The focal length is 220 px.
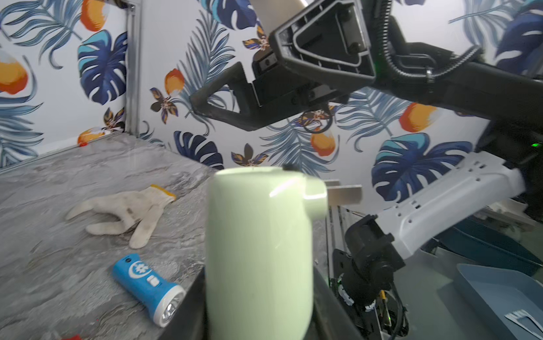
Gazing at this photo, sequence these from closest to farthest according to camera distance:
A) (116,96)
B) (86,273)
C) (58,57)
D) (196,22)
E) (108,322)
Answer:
(108,322)
(86,273)
(58,57)
(196,22)
(116,96)

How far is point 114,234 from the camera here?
1.317ft

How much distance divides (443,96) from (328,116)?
0.39 meters

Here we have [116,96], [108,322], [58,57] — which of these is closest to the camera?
[108,322]

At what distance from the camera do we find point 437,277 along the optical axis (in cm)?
56.3

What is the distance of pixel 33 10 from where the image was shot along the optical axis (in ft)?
1.38

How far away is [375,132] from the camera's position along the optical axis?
0.61 meters

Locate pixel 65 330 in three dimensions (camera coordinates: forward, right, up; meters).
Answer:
(0.275, -0.258, -0.186)

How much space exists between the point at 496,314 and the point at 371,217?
12.18 inches

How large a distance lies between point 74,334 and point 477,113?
54.4cm

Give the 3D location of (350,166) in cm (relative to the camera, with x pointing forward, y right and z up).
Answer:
(66.6, 23.2, 1.4)

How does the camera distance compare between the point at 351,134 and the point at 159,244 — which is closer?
the point at 159,244

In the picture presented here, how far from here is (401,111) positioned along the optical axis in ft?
1.89

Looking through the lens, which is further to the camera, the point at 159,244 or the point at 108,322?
the point at 159,244

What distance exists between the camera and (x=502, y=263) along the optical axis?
0.65m

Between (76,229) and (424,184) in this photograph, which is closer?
(76,229)

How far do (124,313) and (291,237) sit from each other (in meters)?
0.36

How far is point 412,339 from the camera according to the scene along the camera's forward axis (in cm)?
40.8

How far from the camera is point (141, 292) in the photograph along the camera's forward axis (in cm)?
31.2

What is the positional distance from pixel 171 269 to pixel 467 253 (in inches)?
30.57

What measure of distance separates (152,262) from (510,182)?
551mm

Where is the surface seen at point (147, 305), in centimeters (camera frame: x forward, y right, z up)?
(30.5, -17.0, -17.2)

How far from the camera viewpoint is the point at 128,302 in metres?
0.32
